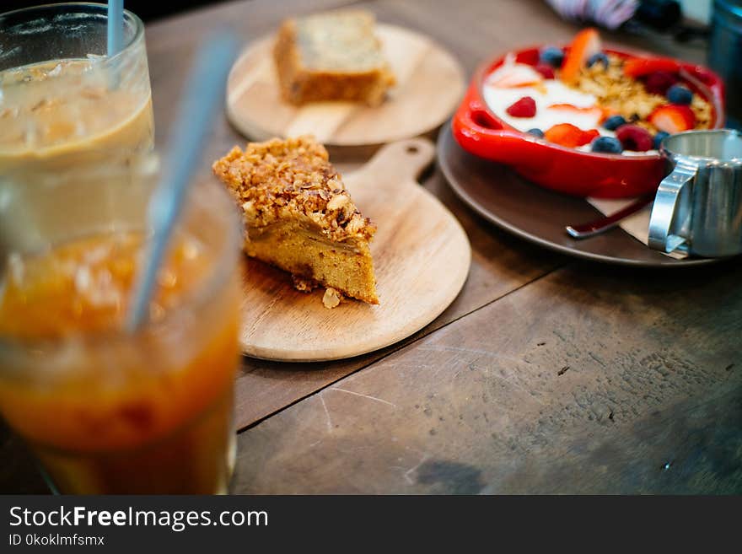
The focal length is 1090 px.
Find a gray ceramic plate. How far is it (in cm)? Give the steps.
Position in the image: (539, 209)
Endpoints: (438, 158), (711, 262)
Size in pixels = √((711 − 438)² + (262 − 158)²) = 292 px
Actual size ≈ 17.6 cm
Depth = focal length × actual size / size in pixels = 1090 × 17.6 / 292 = 65.7 cm
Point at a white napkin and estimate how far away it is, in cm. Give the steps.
Position in the image: (631, 221)
Endpoints: (588, 198), (685, 257)
Size in pixels = √((685 − 588)² + (257 − 198)²) = 114 px
Actual size ≈ 6.7 cm
Depth = focal length × actual size / size in pixels = 1090 × 6.7 / 114 = 64.1 cm
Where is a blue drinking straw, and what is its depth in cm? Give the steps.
Position in the image: (183, 158)
Endpoints: (130, 330), (223, 32)
Size in pixels = √((223 − 130)² + (330 − 32)²) = 312 px
Actual size ≈ 12.0 cm
Depth = focal length × actual size / size in pixels = 1090 × 12.0 / 312 = 41.9 cm
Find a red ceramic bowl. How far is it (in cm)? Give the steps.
Position in the image: (565, 158)
Endpoints: (454, 136), (722, 126)
Size in pixels = √((722 − 454)² + (136 − 126)²) = 268 px
Actual size ≈ 15.9 cm
Depth = focal length × actual size / size in pixels = 1090 × 15.9 / 268 = 64.7 cm
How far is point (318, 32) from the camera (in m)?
0.795
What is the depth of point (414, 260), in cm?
61.4
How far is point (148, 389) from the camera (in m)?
0.435
